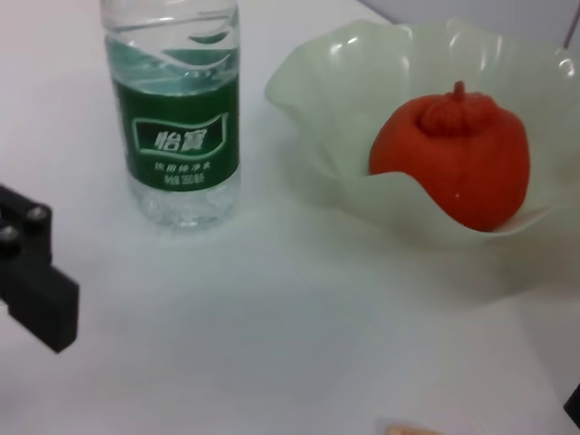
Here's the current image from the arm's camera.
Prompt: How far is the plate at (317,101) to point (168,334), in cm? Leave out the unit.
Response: 17.7

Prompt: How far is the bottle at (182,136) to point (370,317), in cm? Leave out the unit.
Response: 12.1

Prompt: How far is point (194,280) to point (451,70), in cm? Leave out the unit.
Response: 24.1

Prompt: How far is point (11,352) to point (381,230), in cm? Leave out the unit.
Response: 18.9

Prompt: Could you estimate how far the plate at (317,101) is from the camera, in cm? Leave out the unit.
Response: 34.6

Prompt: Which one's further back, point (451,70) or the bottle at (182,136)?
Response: point (451,70)

